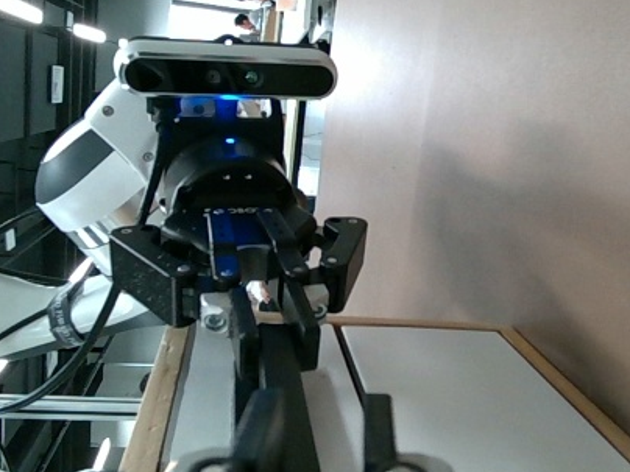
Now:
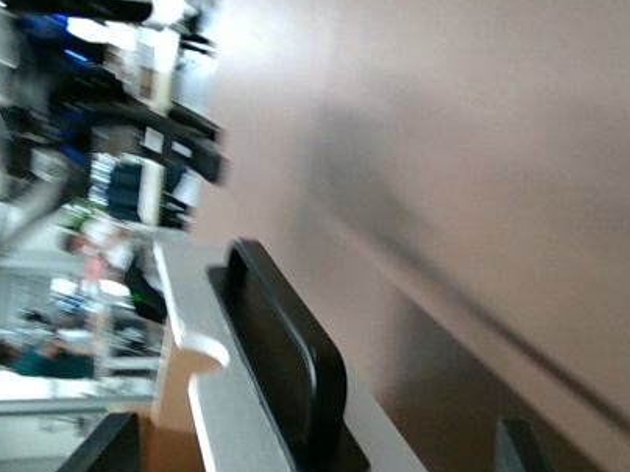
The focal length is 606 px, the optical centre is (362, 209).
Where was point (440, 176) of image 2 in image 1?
out of view
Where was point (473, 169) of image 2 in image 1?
out of view
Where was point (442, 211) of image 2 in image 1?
[623, 2]
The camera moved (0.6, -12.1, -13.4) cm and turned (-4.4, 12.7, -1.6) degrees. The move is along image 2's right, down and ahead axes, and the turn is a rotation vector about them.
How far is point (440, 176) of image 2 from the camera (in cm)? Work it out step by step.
Same point in image 1: out of view, so can't triangulate
Depth ≈ 44.2 cm
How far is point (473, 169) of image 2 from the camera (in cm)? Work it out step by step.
Same point in image 1: out of view, so can't triangulate
Depth ≈ 40.5 cm
